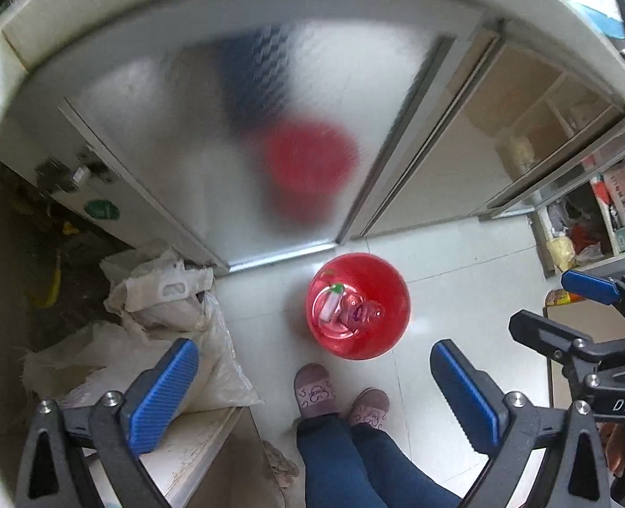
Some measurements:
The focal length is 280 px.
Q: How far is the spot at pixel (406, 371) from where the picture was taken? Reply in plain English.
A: The spot at pixel (406, 371) has a depth from the camera of 0.711m.
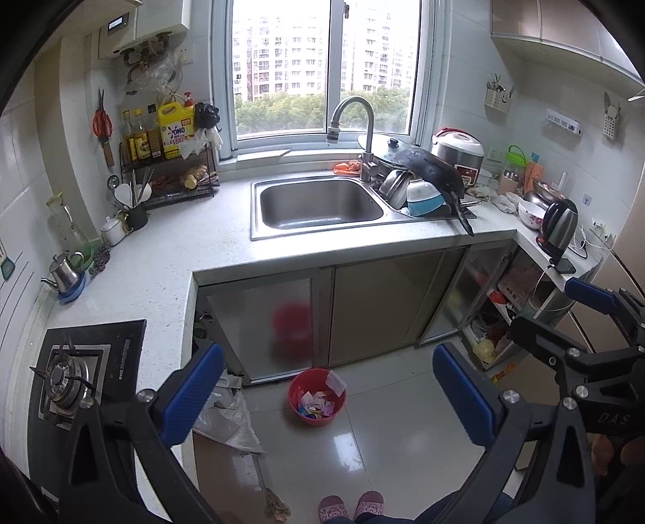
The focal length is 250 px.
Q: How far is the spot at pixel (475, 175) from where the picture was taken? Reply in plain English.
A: The spot at pixel (475, 175) has a depth from the camera of 0.882m.
